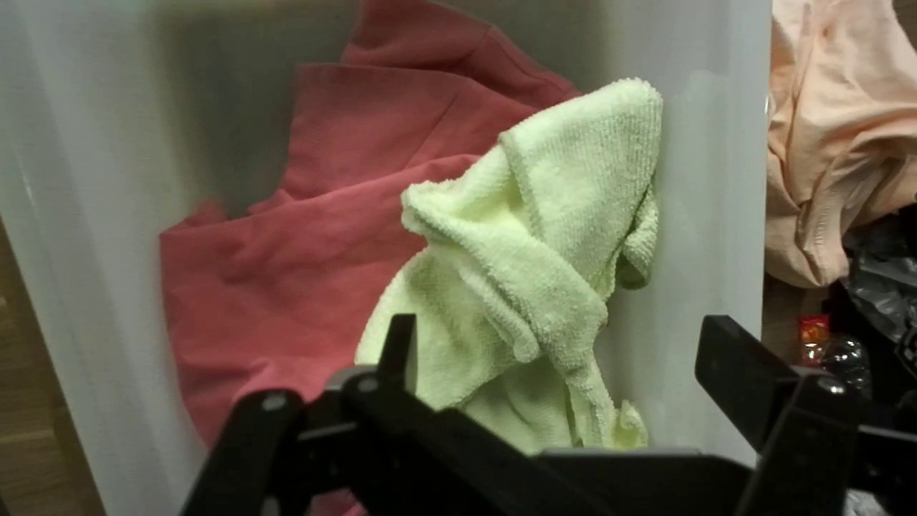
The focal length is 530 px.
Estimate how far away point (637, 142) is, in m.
0.220
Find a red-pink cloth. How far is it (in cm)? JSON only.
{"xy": [286, 287], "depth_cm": 26.1}
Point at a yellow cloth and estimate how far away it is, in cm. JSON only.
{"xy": [551, 244], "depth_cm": 21.3}
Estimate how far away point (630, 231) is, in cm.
24.3
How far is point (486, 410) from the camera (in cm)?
29.6
